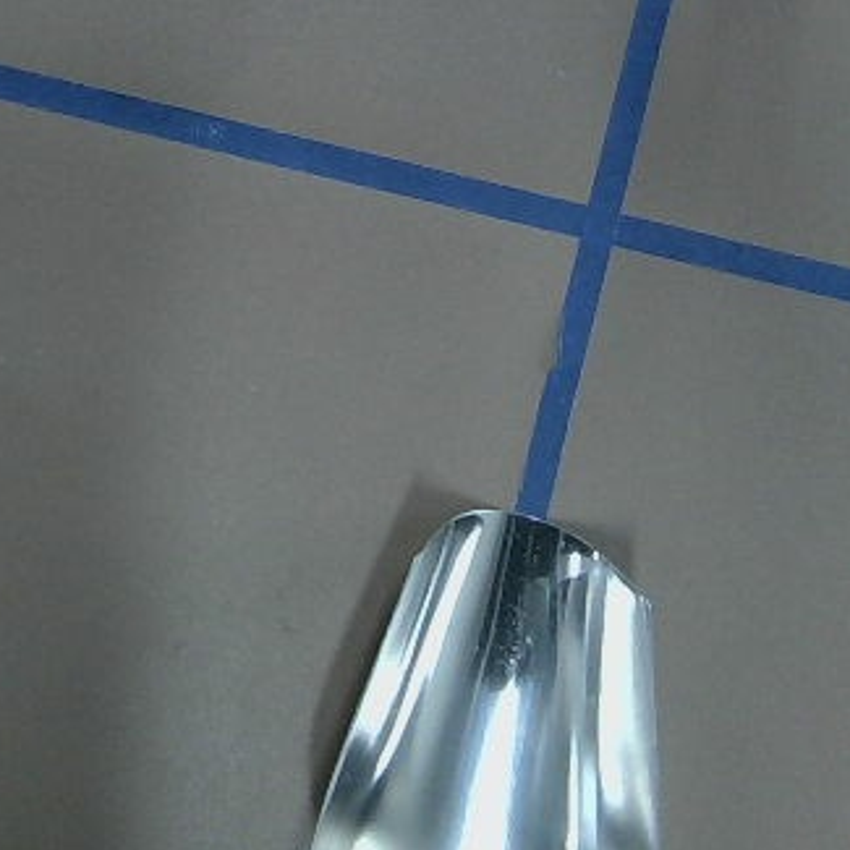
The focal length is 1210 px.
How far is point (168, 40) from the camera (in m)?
0.355
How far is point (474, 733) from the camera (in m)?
0.337
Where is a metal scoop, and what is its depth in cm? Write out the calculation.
Location: (498, 759)
Edges: (359, 703), (652, 703)
Span in the image = 652 − 359 = 293 px
Actual span ≈ 8.4 cm
Depth = focal length × actual span ÷ span in the image = 1210 × 8.4 ÷ 293 = 34.7 cm
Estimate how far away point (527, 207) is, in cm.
36.0
